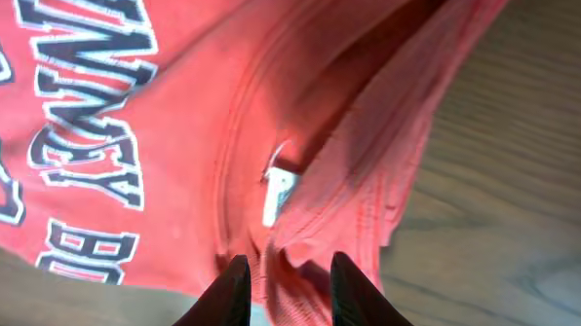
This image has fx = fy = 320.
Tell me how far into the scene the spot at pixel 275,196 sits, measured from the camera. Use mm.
About 171 mm.
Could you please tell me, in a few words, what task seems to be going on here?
Handling or folding a garment
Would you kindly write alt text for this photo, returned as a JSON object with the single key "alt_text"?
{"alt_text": "Black gripper fingers beside a coral-red garment with dark, white-outlined lettering on a wooden surface"}
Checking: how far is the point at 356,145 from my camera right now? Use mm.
About 161 mm.
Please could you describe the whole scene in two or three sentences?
A coral-red piece of clothing with dark lettering outlined in white lies loosely on a brown wood-grain surface. A small white tag shows near the middle of the fabric, among its folds and seams. The dark tips of a gripper reach in from the bottom edge of the photo.
